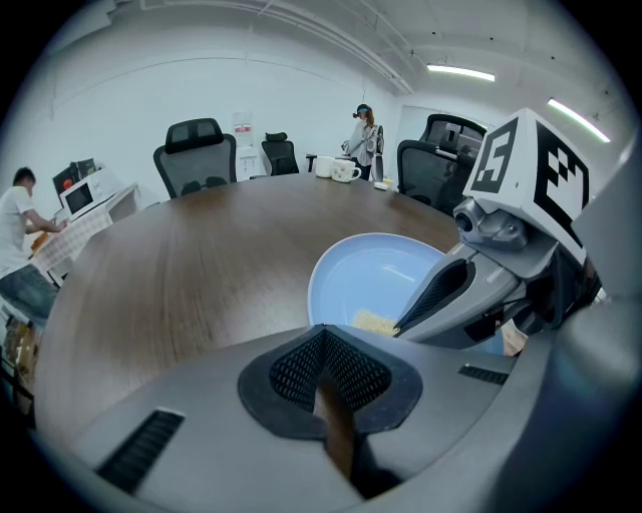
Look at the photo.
In camera coordinates, the spot at (x=404, y=276) has a depth of 22.0 cm.
The photo places the spot at (x=302, y=191) at a depth of 48.4 cm.
The depth of the spot at (x=197, y=195) is 42.2 cm.
The spot at (x=240, y=148) appears at a camera distance of 174.5 cm.
Comparing the spot at (x=411, y=132) with the spot at (x=338, y=114), the nearer to the camera is the spot at (x=338, y=114).
From the viewpoint of this photo, the spot at (x=355, y=210) is 40.1 cm away.
The straight-line distance between the spot at (x=411, y=132) and the spot at (x=338, y=114) is 256.6 cm.
